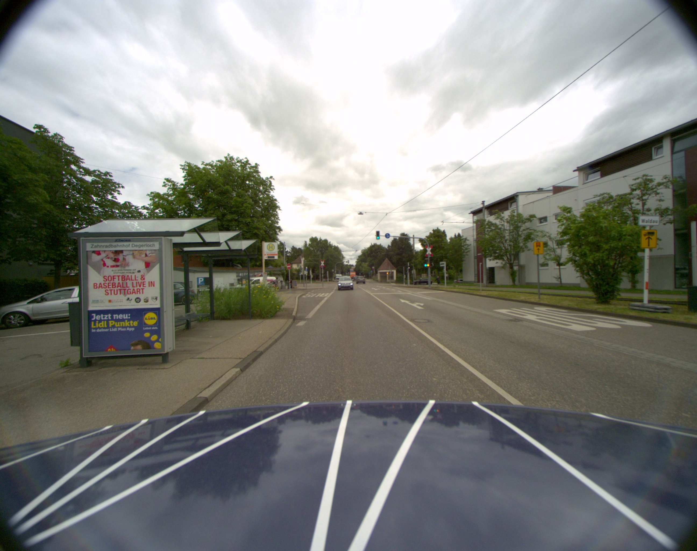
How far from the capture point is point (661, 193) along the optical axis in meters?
17.2

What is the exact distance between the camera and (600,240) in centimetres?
908

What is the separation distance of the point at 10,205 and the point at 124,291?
14.9m

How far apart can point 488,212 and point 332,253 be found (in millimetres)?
44702

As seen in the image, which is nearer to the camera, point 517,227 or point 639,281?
point 639,281

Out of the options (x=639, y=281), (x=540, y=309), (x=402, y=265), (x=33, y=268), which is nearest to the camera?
(x=540, y=309)

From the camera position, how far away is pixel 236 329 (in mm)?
7827

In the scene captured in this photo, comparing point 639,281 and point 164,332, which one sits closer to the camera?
point 164,332

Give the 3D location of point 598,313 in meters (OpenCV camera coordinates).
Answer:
(8.86, 1.24, 8.73)

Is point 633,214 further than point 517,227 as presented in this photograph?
No

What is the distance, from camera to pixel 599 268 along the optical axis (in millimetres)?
9449

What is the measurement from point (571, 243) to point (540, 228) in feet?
68.1

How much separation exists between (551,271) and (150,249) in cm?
3291

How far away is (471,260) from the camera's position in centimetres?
4179

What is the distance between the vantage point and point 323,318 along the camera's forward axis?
10375 millimetres

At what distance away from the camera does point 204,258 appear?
23.4 ft

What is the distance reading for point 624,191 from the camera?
1927 cm

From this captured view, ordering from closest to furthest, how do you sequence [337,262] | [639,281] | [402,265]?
1. [639,281]
2. [402,265]
3. [337,262]

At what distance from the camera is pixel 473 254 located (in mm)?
41295

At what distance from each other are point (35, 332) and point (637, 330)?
18.8 m

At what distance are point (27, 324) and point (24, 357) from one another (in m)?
5.69

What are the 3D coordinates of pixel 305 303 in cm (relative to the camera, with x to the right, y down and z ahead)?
(-302, 170, 1674)

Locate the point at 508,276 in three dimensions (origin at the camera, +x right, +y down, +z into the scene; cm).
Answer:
(1998, -25, 3074)
